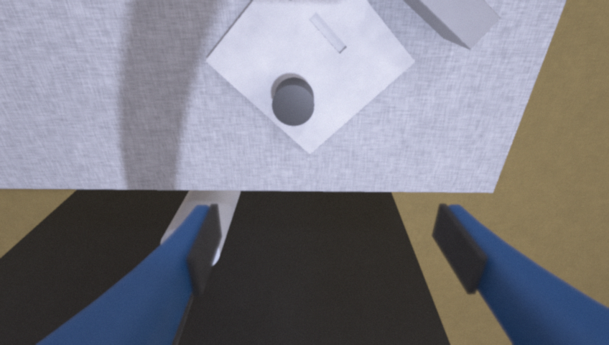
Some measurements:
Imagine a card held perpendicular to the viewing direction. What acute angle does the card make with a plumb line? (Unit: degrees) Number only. 59
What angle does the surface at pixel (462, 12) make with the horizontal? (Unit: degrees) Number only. 0
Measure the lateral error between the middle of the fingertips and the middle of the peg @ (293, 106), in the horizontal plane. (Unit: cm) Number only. 5.5
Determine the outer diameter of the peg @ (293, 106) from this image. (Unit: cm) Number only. 4.6
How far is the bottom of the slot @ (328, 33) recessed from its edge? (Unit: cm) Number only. 0.5
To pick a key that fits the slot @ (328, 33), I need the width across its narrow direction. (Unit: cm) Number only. 1.0
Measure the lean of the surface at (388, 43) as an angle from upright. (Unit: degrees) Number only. 90
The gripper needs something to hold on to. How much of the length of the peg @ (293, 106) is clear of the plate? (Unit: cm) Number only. 3.0
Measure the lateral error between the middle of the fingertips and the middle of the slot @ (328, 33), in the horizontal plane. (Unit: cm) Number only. 2.2
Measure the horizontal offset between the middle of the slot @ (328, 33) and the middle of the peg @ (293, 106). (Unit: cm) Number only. 7.7
